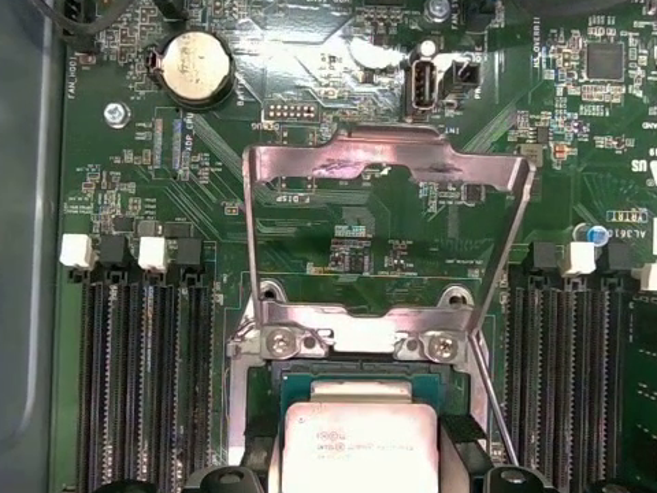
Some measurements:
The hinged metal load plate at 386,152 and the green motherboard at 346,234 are 3 centimetres apart.
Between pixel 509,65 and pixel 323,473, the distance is 13 centimetres.
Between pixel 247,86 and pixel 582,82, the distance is 10 centimetres.
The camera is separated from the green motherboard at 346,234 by 16 centimetres.
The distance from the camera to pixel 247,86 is 16 centimetres.
